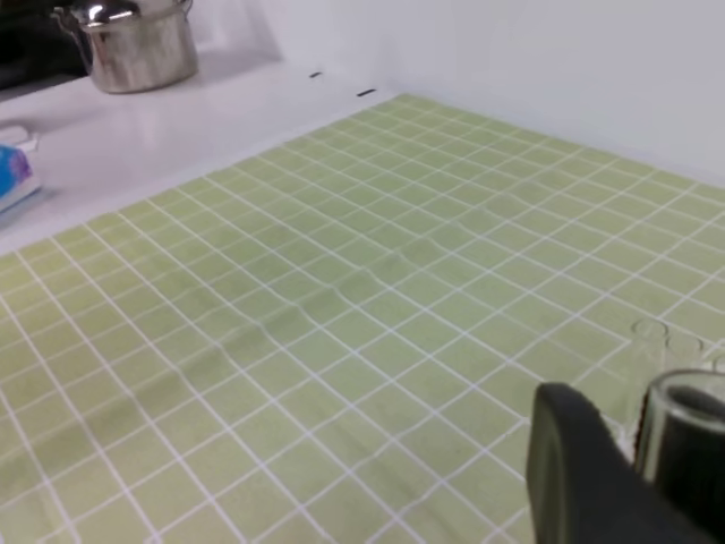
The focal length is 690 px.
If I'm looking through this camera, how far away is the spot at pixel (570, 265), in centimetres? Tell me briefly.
59.9cm, roughly.

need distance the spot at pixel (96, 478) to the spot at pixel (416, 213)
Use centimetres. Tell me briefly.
Roughly 39.7cm.

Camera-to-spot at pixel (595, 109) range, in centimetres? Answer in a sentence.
It's roughly 75.7cm from the lens.

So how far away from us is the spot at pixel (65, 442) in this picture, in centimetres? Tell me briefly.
Depth: 48.7cm.

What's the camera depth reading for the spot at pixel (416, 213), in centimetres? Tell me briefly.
70.5cm or so.

